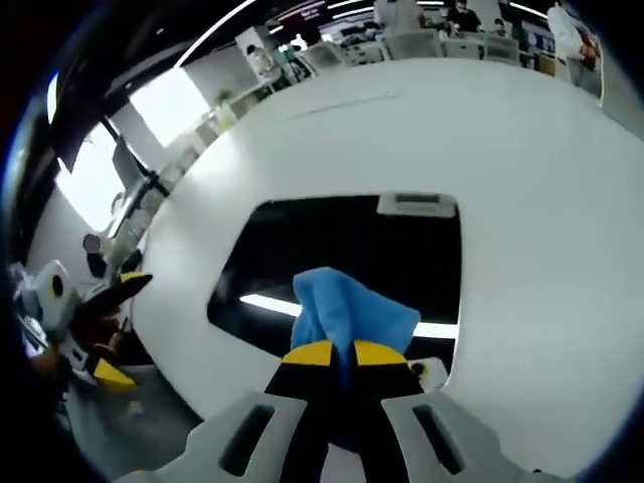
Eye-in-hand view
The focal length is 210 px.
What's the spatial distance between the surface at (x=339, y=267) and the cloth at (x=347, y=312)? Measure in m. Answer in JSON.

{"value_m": 0.054}

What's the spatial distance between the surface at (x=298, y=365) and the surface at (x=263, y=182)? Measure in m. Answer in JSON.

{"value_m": 0.281}

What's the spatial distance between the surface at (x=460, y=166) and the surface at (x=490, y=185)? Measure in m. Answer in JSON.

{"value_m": 0.041}

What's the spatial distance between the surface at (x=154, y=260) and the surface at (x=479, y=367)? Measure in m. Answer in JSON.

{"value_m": 0.539}

